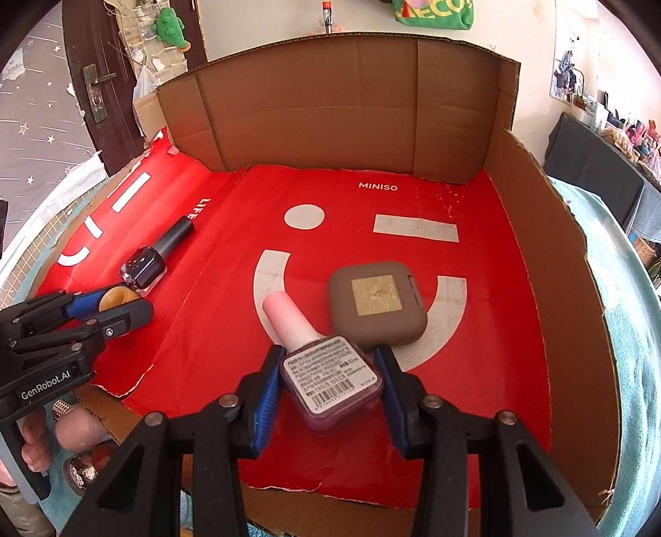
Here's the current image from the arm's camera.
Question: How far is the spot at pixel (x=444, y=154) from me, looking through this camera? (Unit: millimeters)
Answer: Close to 205 millimeters.

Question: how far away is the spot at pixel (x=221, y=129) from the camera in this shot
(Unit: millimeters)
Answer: Estimated at 239 millimeters.

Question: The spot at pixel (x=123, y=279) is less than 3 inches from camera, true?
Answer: no

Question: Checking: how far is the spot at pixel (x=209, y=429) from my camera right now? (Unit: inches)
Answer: Its depth is about 2.3 inches.

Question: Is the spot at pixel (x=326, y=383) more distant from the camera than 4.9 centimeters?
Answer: yes

